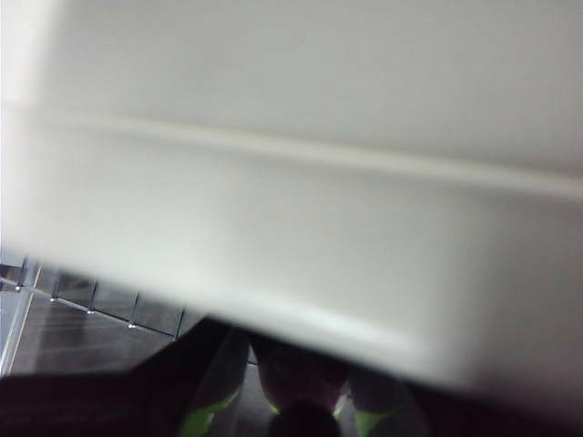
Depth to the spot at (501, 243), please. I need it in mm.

111

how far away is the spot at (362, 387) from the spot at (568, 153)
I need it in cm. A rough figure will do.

9

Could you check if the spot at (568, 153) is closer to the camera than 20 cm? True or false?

true

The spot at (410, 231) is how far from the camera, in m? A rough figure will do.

0.12

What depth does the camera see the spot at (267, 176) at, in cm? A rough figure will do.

13

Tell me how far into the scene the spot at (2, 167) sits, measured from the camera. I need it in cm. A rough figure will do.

16

